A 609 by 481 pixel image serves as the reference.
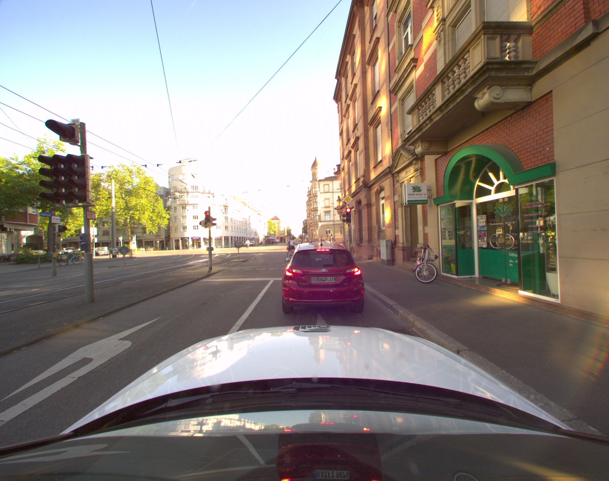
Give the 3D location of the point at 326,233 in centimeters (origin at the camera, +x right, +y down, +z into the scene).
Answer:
(503, -154, 6309)

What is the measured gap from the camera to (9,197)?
19931mm

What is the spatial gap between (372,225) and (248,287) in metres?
9.63

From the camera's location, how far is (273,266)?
1313 centimetres

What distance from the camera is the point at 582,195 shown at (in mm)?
3619

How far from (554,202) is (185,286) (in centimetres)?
963

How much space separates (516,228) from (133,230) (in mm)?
85940

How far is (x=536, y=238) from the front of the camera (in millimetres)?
4611

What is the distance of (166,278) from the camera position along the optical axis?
9.24 meters

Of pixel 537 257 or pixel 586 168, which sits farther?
pixel 537 257

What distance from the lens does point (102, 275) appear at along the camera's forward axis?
11.2 metres

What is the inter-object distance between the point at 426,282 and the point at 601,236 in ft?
12.6

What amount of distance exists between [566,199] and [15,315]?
1071 cm

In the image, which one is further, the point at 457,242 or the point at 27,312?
the point at 457,242

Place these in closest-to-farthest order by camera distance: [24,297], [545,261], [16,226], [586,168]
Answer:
[586,168] < [545,261] < [24,297] < [16,226]

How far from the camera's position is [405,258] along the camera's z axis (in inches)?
401

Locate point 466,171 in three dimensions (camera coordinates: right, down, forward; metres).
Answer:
(4.44, -1.87, 6.40)

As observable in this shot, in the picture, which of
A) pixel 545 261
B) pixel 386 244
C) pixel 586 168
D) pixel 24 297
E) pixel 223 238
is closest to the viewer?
pixel 586 168

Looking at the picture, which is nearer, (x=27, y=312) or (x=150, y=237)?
(x=27, y=312)

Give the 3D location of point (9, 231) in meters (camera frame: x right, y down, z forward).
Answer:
(-32.23, -0.82, 24.52)

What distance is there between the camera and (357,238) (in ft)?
57.4

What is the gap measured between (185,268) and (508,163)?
14118 mm

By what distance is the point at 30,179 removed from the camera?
2359cm
